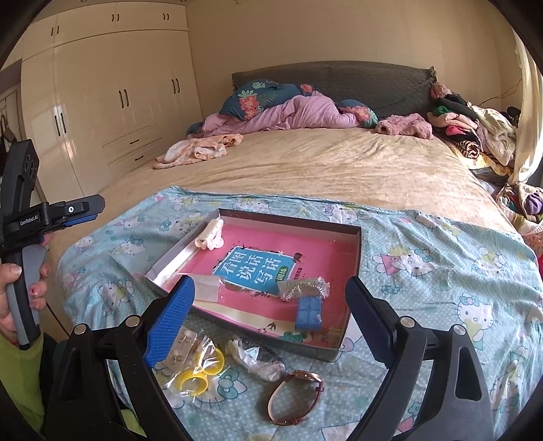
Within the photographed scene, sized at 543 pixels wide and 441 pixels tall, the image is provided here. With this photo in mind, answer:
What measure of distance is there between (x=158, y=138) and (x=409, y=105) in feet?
8.949

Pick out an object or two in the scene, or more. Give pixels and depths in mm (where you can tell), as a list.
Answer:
- rose-gold watch (295,397): 168 mm
- bed (305,163): 744 mm
- blue quilted block (308,314): 227 mm
- box (356,244)
- printed cotton sheet (424,258): 293 mm

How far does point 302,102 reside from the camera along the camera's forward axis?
129.3 cm

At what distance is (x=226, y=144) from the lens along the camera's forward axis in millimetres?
1159

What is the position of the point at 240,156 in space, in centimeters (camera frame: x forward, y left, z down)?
(92.5, 13.3, -30.5)

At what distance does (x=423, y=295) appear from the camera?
0.764 feet

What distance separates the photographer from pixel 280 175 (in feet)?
2.190

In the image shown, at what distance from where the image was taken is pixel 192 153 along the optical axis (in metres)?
1.030

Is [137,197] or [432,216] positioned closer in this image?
[432,216]

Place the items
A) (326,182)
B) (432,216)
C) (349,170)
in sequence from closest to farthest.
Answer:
(432,216)
(326,182)
(349,170)

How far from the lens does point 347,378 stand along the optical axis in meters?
0.175

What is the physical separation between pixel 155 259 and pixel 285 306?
291mm

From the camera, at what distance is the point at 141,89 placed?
1.678m

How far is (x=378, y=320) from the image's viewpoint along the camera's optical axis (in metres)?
0.072

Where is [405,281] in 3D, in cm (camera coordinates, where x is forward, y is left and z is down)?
(26.0, -20.8, 9.0)

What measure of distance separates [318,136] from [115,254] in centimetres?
114.4

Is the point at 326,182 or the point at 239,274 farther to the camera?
the point at 326,182

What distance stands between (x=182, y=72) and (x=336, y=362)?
317.1 cm
